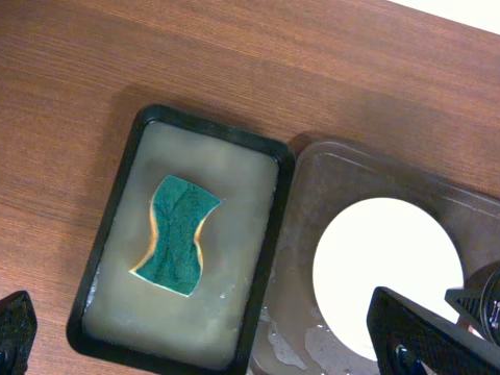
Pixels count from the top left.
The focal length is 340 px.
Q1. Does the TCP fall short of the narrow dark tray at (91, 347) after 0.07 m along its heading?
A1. yes

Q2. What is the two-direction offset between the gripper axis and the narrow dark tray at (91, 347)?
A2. left by 0.118 m and down by 0.233 m

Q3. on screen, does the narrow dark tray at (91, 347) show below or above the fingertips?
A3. below

